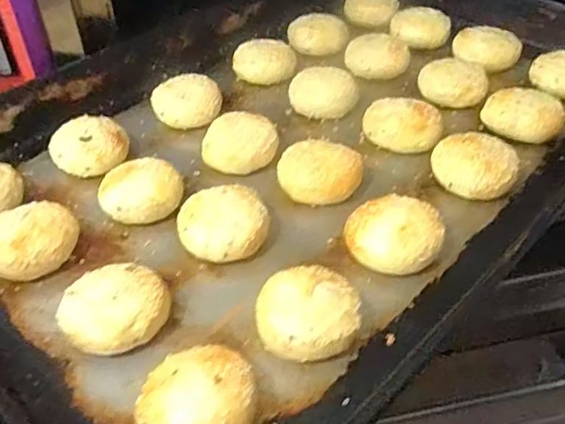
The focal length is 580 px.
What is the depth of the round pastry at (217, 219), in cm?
40.1
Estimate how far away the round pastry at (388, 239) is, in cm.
38.7
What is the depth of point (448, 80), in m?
0.524
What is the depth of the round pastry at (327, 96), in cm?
53.0
